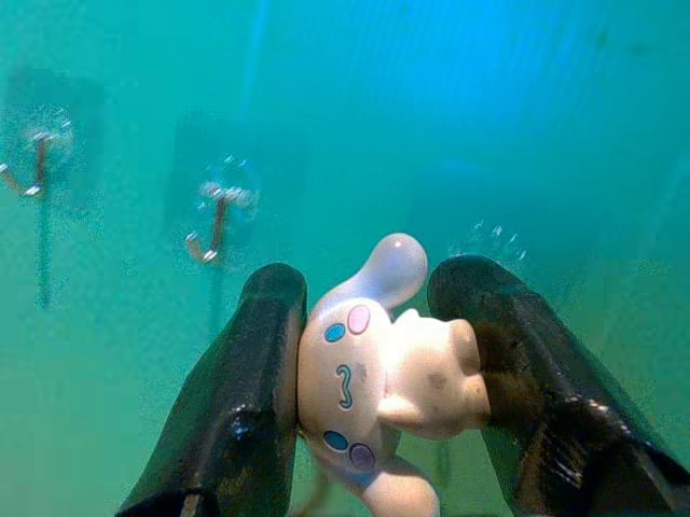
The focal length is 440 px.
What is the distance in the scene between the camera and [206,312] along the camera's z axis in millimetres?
146

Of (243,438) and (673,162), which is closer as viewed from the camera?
(243,438)

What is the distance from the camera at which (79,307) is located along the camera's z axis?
0.493 ft

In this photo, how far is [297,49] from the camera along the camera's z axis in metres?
0.12

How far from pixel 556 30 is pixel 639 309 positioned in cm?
7.7

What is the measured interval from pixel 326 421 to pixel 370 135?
7.8 centimetres

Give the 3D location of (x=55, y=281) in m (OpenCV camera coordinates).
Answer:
(-0.099, 0.009, 0.148)

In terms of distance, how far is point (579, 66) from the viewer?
0.11 meters

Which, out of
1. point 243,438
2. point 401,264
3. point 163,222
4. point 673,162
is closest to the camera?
point 243,438

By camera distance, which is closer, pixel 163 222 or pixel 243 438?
pixel 243 438

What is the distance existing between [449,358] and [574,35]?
89 mm

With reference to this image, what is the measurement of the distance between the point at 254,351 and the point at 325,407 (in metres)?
0.02

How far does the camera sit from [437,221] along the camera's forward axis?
0.12 m

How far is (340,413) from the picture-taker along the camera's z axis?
7.5 centimetres

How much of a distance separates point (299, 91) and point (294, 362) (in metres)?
0.08

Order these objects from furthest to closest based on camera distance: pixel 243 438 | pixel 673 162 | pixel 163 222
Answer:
pixel 163 222 > pixel 673 162 > pixel 243 438

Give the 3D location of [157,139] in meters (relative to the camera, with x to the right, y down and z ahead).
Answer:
(-0.056, -0.034, 0.130)

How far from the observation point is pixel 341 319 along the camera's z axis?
0.267 ft

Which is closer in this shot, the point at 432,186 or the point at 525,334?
the point at 525,334

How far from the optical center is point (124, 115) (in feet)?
0.42

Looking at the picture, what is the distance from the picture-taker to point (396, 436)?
0.256 feet

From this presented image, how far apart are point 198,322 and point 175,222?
35mm

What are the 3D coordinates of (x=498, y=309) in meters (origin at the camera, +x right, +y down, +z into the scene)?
(0.026, 0.009, 0.073)
